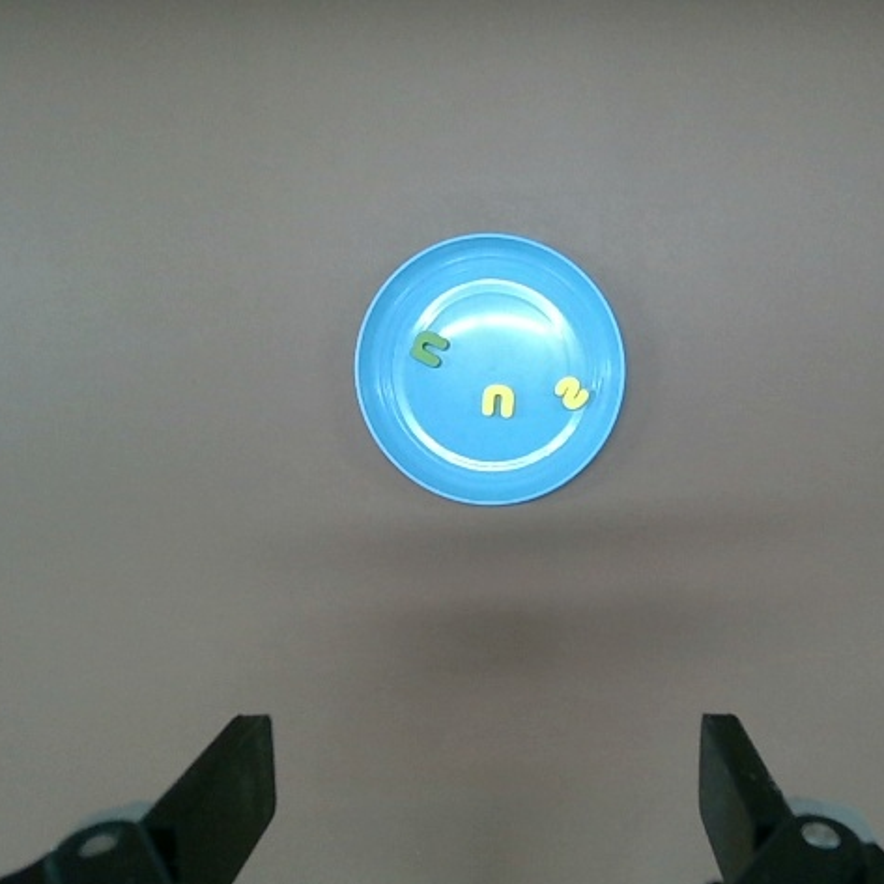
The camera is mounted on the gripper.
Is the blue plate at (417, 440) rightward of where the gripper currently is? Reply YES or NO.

NO

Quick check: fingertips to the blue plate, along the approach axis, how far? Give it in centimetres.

39.0 centimetres

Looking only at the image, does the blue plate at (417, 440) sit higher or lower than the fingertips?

higher

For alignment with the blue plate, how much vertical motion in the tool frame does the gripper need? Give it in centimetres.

4.1 centimetres up

